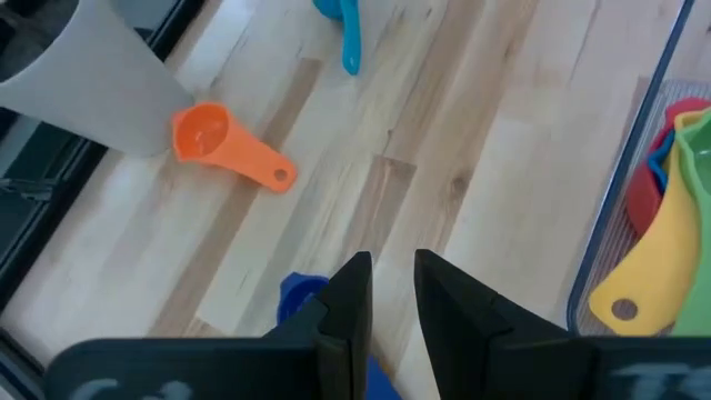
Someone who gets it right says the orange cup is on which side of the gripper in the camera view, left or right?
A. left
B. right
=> A.
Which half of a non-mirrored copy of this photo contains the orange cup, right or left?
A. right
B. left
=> B.
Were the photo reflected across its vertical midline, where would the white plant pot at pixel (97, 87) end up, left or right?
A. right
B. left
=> A.
